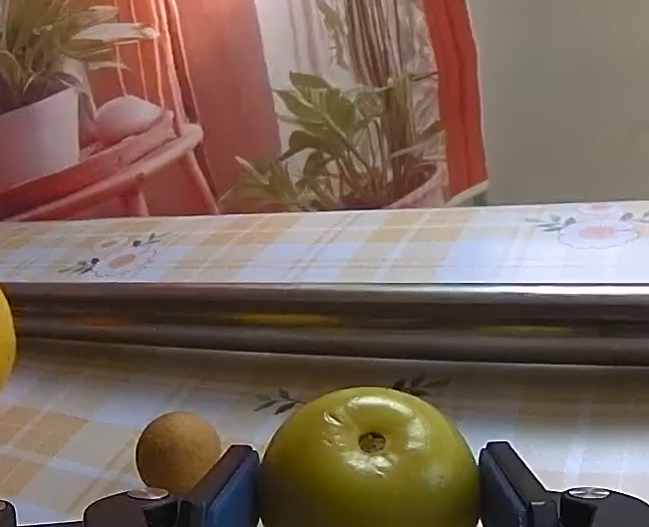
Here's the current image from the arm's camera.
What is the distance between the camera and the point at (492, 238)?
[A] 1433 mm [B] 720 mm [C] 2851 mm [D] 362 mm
D
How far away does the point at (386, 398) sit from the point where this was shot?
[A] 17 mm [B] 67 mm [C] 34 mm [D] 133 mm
D
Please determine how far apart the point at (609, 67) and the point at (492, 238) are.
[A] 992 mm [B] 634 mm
A
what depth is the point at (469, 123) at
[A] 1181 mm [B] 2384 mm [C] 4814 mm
A
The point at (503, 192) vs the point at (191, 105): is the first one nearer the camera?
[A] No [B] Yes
A
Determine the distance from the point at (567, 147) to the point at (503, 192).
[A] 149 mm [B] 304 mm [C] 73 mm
A
